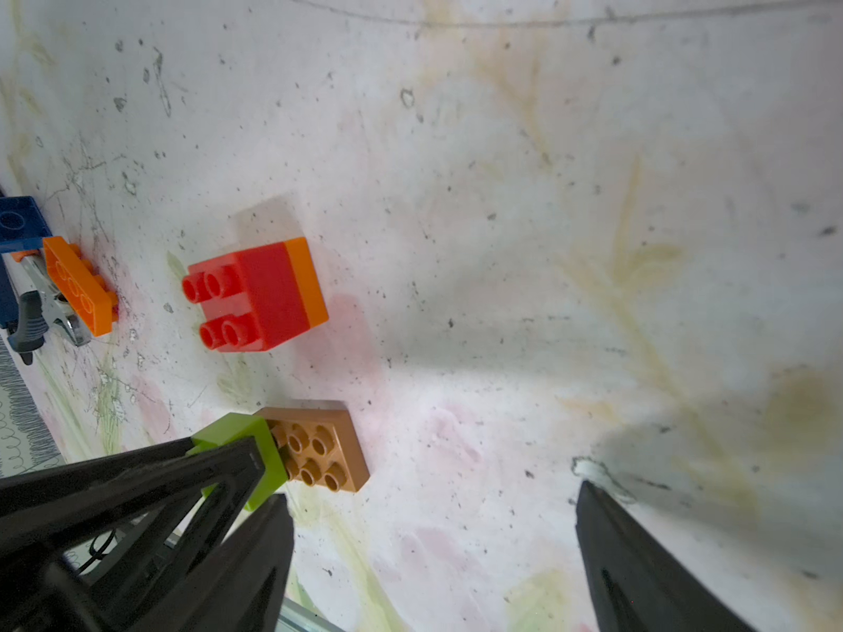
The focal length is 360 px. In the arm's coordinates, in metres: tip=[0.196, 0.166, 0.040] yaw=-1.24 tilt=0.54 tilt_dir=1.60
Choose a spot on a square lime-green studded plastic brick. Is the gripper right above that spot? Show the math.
Square lime-green studded plastic brick: pixel (234, 426)
Where the gripper would land: (480, 442)
Error right in the picture ≈ -0.108 m
Error up in the picture ≈ -0.019 m (as if seen from straight overhead; perspective puts the point's pixel above the landing spot)
Picture right, in the arm's axes = (cos(yaw), sin(yaw)) = (cos(-1.24), sin(-1.24)) = (0.325, -0.946)
Picture up, in the arm's axes = (-sin(yaw), cos(yaw)) = (0.946, 0.325)
Move = error right · picture right + error up · picture up = -0.108 · (0.325, -0.946) + (-0.019) · (0.946, 0.325) = (-0.053, 0.096) m
Goal = tip + move = (0.196, 0.166) + (-0.053, 0.096) = (0.143, 0.262) m
Distance to move = √((-0.053)² + 0.096²) = 0.110 m
Lined up (within 0.02 m)? 0.110 ≥ 0.02, so no
